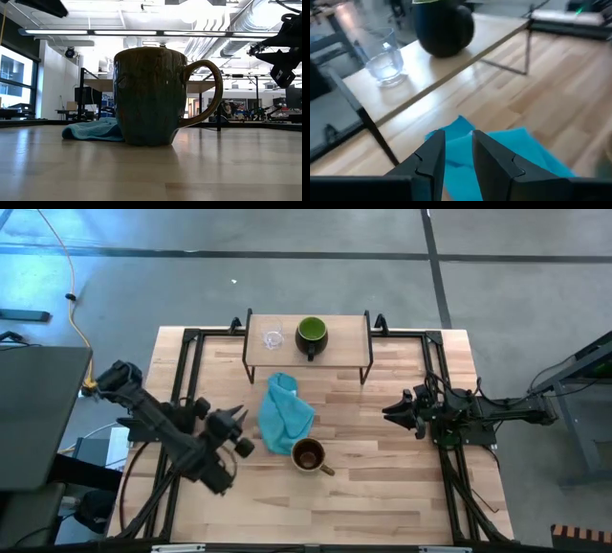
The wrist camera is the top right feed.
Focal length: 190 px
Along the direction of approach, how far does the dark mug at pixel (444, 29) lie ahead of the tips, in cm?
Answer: 26.1
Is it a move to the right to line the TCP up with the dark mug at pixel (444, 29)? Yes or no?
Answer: no
